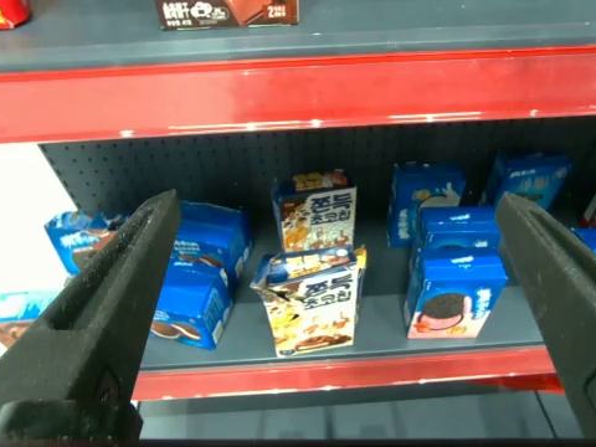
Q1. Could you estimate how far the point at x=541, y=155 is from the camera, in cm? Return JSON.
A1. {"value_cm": 59.6}

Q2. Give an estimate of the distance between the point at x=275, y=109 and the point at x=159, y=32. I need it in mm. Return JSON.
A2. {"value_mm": 91}

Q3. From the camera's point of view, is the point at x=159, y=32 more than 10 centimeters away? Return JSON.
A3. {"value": true}

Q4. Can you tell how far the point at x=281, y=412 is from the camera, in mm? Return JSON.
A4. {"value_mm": 828}

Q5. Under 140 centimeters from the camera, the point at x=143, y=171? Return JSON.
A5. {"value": true}

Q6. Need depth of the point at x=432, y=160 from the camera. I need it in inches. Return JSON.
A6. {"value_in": 25.1}

